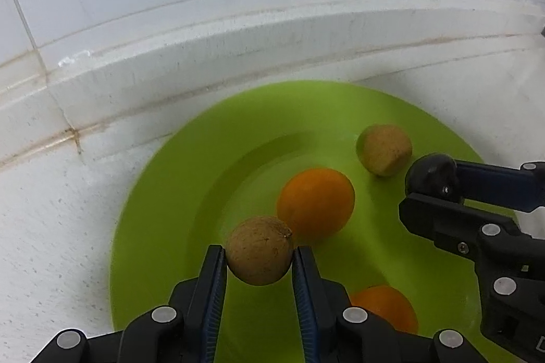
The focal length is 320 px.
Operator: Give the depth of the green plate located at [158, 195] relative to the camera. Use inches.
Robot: 5.7 in
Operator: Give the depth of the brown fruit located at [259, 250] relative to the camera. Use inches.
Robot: 4.2 in
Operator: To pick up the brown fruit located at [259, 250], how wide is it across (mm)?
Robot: 24 mm
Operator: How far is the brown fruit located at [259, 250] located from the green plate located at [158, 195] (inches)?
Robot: 2.5 in
